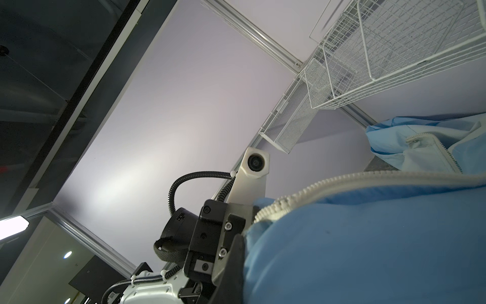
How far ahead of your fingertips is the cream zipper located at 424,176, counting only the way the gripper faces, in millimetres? 20
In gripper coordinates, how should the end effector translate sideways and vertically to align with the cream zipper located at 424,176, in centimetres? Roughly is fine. right by 11, then up by 3
